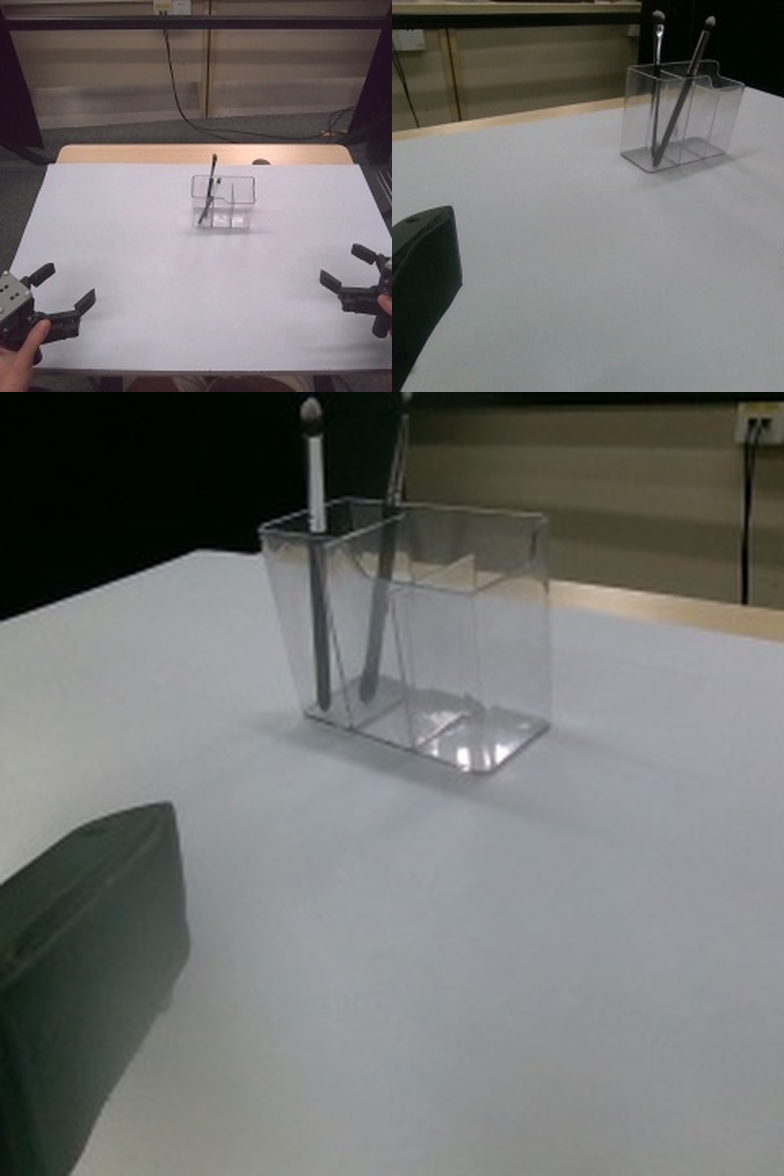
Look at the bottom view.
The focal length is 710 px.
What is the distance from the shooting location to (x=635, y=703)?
349mm

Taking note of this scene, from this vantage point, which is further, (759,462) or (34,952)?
(759,462)

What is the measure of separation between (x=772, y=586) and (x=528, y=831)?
4.431ft

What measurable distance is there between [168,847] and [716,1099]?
6.20 inches

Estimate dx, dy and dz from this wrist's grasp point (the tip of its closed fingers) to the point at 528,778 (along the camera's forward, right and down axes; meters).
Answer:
(0.197, 0.042, -0.008)

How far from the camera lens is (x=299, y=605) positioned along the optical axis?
342mm

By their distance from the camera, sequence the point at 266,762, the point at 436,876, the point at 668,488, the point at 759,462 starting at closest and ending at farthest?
the point at 436,876 < the point at 266,762 < the point at 759,462 < the point at 668,488

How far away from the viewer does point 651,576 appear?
1503 millimetres

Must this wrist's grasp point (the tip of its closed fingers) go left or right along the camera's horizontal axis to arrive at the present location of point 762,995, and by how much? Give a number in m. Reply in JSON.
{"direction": "right", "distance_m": 0.089}

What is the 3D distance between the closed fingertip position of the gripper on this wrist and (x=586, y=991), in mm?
120

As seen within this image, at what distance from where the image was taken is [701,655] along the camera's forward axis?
385 millimetres

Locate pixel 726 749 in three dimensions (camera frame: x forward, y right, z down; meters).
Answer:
(0.303, 0.148, -0.015)

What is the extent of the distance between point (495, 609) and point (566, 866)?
105 millimetres

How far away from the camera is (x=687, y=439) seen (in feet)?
4.334

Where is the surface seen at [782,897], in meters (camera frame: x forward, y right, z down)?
(0.227, 0.131, 0.038)

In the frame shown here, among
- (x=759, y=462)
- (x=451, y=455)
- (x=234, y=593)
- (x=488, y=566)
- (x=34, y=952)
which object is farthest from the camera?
(x=451, y=455)

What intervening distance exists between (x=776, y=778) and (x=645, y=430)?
1334 mm

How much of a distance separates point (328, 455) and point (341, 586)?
3.568 feet

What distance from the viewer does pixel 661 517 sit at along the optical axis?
1.427 meters

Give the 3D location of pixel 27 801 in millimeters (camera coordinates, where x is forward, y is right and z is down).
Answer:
(353, -173, 9)

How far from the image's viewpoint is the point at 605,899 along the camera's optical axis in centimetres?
24.0

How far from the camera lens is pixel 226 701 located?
1.374 ft

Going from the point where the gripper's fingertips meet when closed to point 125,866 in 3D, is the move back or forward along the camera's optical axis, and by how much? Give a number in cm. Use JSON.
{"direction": "back", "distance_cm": 3.2}

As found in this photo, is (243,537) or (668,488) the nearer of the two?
(243,537)

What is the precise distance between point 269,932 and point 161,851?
0.173m

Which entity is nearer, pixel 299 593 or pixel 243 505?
pixel 299 593

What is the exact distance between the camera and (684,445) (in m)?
1.330
